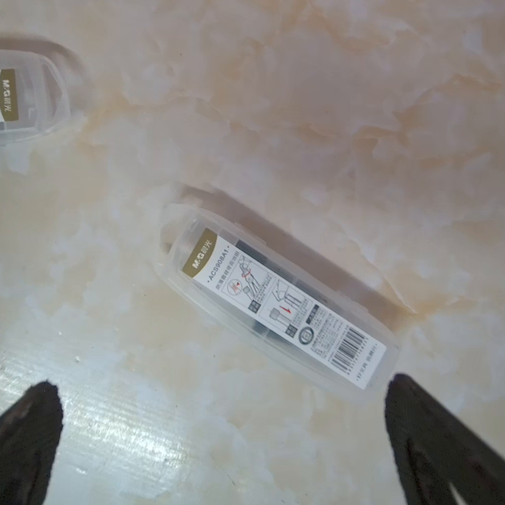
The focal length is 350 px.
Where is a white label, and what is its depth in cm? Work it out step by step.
Location: (230, 274)
Endpoints: (194, 249), (375, 369)
Size in the image = sqrt((375 - 194)^2 + (369 - 249)^2) = 217 px
Physical size: about 11.3 cm
Depth = focal length * physical size / size in the image = 350 * 11.3 / 217 = 18.2 cm
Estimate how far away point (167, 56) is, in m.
0.196
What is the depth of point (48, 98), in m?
0.188
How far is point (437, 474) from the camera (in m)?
0.080
